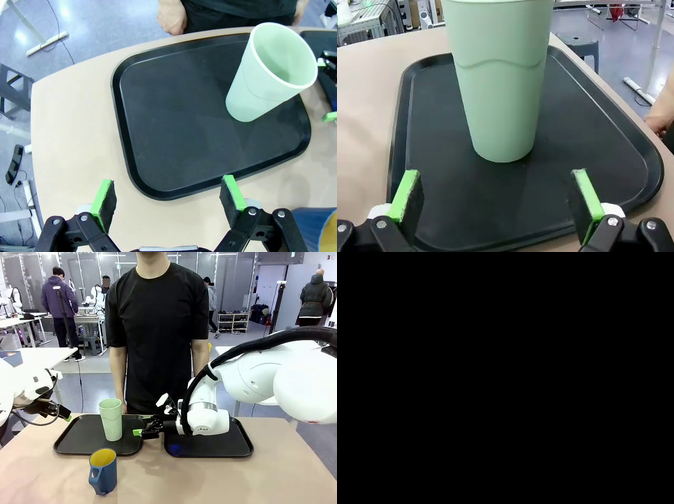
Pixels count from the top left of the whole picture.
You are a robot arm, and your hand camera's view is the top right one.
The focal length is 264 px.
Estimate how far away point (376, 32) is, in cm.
132.7
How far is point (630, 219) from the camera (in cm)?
19.3
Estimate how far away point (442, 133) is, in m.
0.29
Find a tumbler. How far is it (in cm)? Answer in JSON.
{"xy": [501, 67], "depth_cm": 18.8}
